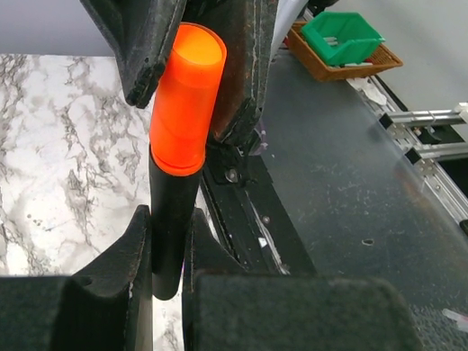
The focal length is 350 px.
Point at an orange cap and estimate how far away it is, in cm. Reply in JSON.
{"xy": [185, 95], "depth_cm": 8.3}
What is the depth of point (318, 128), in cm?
79.2
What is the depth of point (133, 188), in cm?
57.8
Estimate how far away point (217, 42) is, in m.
0.08
